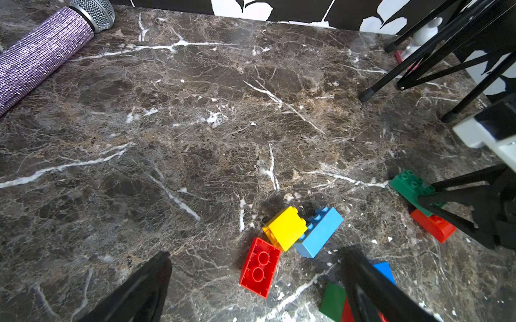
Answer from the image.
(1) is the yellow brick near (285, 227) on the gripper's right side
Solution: Yep
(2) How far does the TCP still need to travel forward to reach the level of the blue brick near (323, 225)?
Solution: Roughly 3.9 in
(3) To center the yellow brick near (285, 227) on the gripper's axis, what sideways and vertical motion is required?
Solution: 1.5 in right / 3.0 in down
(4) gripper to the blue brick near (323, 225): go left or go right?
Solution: Right
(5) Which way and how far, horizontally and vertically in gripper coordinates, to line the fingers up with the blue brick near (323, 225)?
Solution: 3.4 in right / 3.3 in down
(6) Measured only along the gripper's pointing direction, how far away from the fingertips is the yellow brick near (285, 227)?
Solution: Roughly 3.6 in
